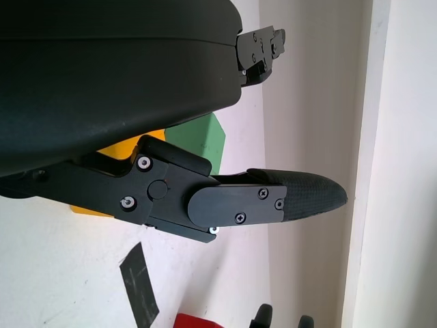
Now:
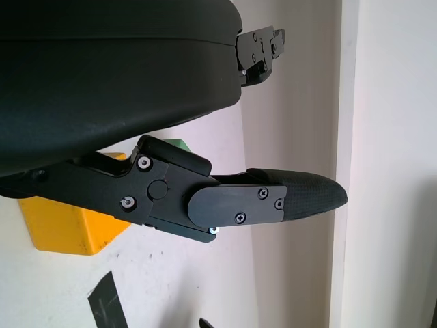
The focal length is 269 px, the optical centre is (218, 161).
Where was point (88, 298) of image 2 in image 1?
[120, 266]
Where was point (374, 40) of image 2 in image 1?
[407, 19]
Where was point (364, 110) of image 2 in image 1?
[391, 94]
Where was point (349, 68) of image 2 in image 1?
[379, 50]
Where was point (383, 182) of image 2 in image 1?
[407, 170]
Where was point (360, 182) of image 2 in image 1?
[382, 170]
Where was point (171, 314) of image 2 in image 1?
[193, 291]
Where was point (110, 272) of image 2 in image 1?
[139, 243]
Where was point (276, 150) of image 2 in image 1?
[296, 136]
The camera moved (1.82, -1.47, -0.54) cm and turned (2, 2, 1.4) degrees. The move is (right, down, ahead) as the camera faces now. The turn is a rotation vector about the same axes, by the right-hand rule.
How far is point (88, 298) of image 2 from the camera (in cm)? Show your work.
Match in image 1: (120, 266)
Lens distortion: small
Corrected for the turn = (120, 266) rotated by (-2, -2, -1.4) degrees = (110, 281)
Disparity in x = 110 - 88 = 22 px
Pixels from centre = 110 - 218 = -108 px
Depth = (focal length * move right - pixels from centre * move ahead) / disparity = (269 * 1.82 - (-108) * (-0.54)) / 22 = (489.58 - 58.32) / 22 = 431.26 / 22 = 19.6 cm
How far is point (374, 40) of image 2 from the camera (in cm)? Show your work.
Match in image 1: (407, 19)
Lens distortion: small
Corrected for the turn = (407, 19) rotated by (-2, -2, -1.4) degrees = (387, 30)
Disparity in x = 387 - 374 = 13 px
Pixels from centre = 387 - 218 = 169 px
Depth = (focal length * move right - pixels from centre * move ahead) / disparity = (269 * 1.82 - 169 * (-0.54)) / 13 = (489.58 - (-91.26)) / 13 = 580.84 / 13 = 44.7 cm
